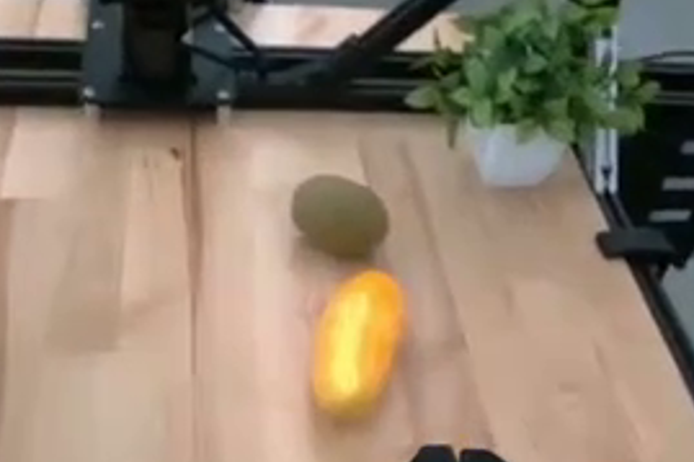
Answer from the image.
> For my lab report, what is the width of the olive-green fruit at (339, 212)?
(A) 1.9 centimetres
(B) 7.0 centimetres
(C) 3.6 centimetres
B
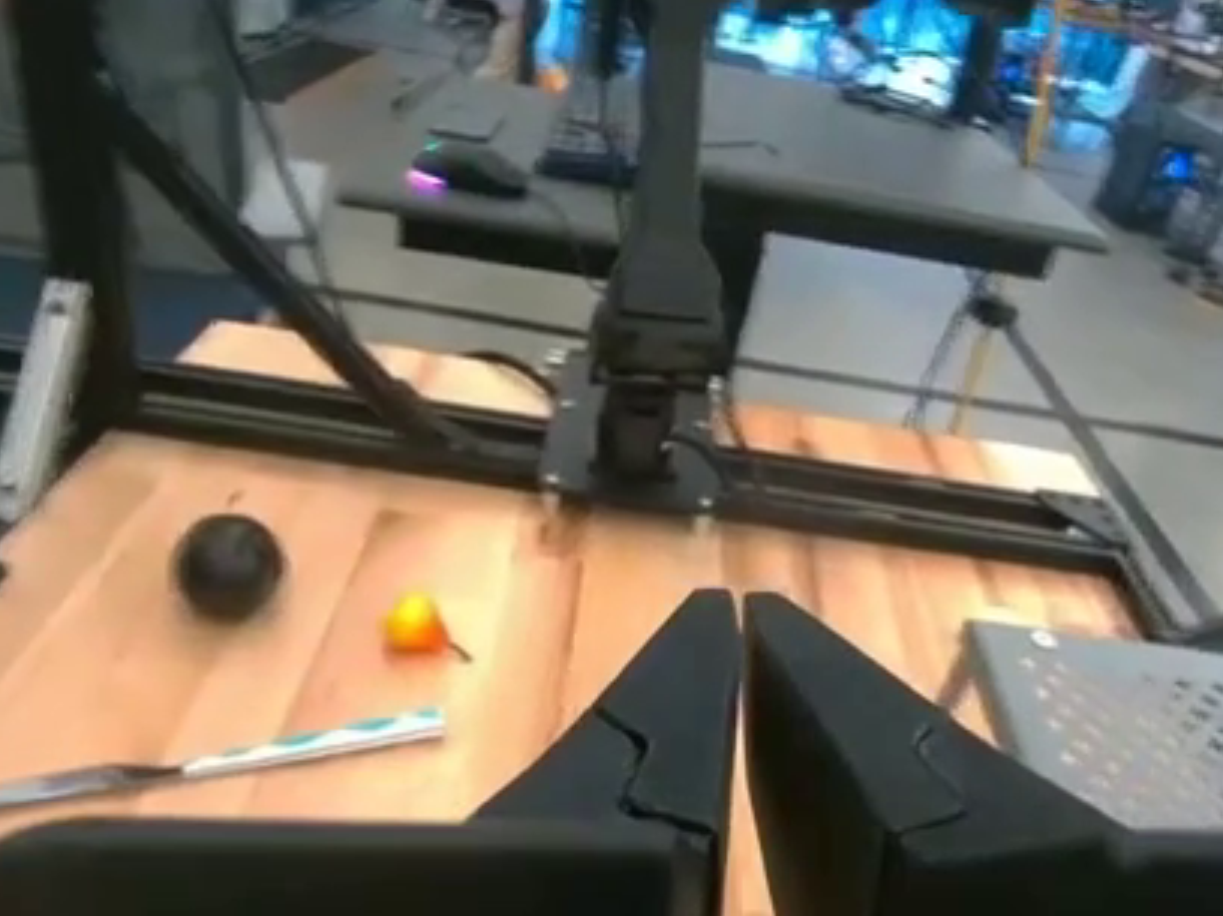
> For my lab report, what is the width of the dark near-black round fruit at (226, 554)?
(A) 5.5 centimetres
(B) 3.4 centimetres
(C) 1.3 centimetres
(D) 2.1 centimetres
A
